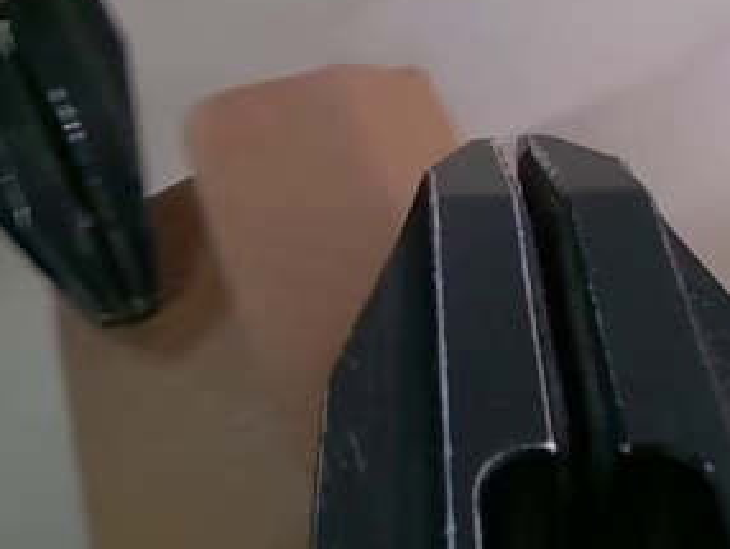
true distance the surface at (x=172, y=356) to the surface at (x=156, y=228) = 2.0 cm.
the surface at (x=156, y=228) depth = 14.7 cm.
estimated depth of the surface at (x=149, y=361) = 13.9 cm.
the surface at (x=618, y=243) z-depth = 7.1 cm.
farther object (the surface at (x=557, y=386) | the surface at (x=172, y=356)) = The surface at (x=172, y=356).
